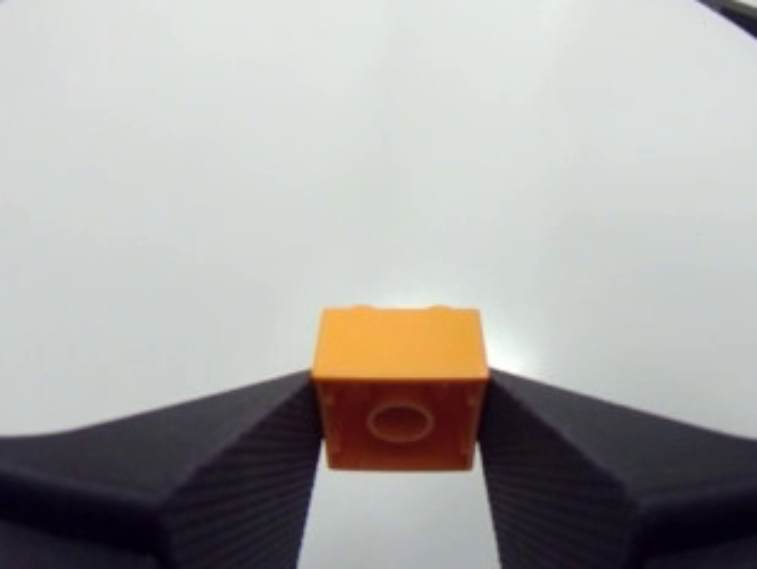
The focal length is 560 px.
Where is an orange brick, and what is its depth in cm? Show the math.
Position in the image: (402, 356)
Opposite edges: (317, 388), (483, 388)
Span in the image = 483 - 317 = 166 px
Physical span ≈ 2.9 cm
Depth = focal length × physical span / span in the image = 560 × 2.9 / 166 = 9.8 cm
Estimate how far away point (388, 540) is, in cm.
18.1
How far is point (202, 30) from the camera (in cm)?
42.1
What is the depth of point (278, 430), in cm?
7.5
